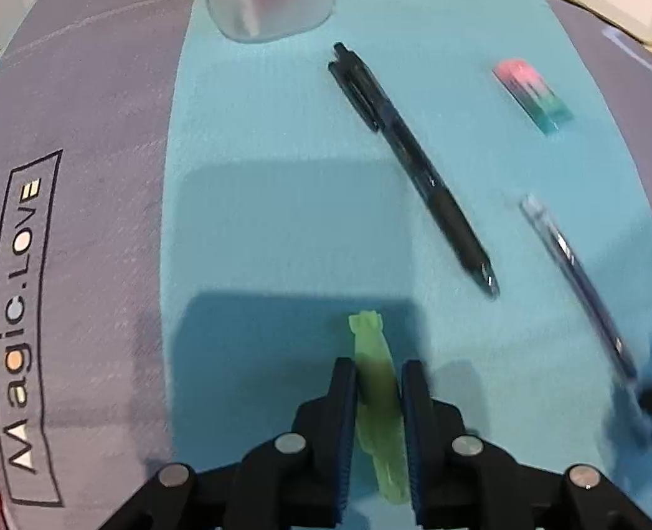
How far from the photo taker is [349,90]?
0.533 feet

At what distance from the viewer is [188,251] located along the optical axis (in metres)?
0.141

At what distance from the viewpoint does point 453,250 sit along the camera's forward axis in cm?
14.4

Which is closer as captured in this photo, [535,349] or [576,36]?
[535,349]

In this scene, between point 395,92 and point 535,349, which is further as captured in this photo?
point 395,92

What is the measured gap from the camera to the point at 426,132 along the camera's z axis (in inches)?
6.31

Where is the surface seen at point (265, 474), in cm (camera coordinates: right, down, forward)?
(-1.3, 4.0, 6.6)

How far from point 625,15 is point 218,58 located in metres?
0.326

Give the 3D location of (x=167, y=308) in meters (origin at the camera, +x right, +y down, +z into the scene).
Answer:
(-0.060, 0.016, 0.134)

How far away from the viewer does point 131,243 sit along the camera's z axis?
0.463ft

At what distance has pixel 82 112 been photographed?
0.160 m

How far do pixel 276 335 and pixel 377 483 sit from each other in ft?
0.208

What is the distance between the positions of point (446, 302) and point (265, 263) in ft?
0.226

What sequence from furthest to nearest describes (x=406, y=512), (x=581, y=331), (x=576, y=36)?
(x=576, y=36) > (x=581, y=331) > (x=406, y=512)

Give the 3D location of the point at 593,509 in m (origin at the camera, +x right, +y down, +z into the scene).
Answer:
(0.046, 0.045, 0.046)

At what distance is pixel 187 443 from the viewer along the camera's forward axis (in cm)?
11.9

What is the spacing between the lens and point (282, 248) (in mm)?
142

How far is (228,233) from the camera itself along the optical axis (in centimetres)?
14.3

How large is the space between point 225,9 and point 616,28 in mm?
309

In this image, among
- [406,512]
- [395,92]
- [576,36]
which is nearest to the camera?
[406,512]

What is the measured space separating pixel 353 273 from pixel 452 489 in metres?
0.088

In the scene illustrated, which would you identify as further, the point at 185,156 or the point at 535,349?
the point at 185,156

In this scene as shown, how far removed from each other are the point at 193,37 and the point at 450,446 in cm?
22.0
